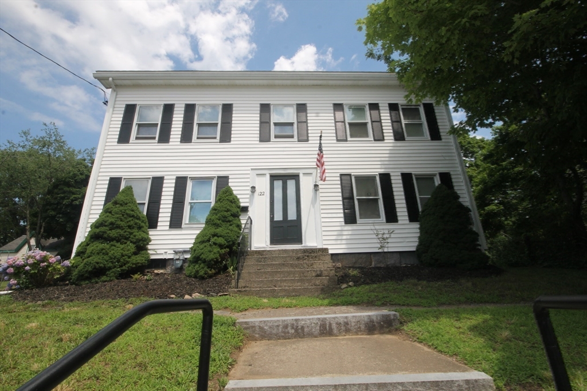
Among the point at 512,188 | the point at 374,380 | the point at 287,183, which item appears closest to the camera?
the point at 374,380

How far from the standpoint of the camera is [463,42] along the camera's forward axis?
17.8 ft

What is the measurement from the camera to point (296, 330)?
3.95 m

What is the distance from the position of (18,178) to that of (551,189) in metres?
29.7

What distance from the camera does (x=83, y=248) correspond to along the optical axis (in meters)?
7.32

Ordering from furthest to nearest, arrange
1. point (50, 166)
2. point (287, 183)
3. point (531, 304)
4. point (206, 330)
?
point (50, 166) > point (287, 183) > point (531, 304) > point (206, 330)

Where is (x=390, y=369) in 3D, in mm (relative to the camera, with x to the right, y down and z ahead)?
(1003, 1799, 2859)

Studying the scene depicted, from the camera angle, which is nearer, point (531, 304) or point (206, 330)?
point (206, 330)

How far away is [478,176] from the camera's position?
1487 centimetres

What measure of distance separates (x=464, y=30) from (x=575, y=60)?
2354mm

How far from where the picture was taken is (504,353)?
120 inches

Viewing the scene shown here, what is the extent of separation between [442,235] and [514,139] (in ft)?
10.7

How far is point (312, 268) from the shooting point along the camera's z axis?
6926 millimetres

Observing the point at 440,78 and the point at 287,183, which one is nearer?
the point at 440,78

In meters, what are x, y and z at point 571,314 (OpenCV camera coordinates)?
(4.28, 1.83, 4.27)

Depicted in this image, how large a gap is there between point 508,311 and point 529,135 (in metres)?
4.38

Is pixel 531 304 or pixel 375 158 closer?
pixel 531 304

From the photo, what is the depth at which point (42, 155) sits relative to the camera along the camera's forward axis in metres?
20.4

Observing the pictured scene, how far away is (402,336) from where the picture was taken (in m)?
3.82

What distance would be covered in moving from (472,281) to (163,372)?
6297mm

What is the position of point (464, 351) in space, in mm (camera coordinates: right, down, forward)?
(1919, 1755, 3117)

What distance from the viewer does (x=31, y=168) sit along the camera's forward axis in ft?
63.5

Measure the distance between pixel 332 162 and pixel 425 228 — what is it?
3.55 metres
